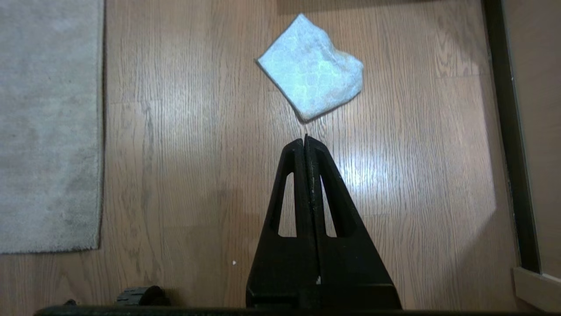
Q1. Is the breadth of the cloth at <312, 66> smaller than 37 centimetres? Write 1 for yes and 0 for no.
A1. 1

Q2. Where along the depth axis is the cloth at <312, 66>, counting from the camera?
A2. 63.6 centimetres

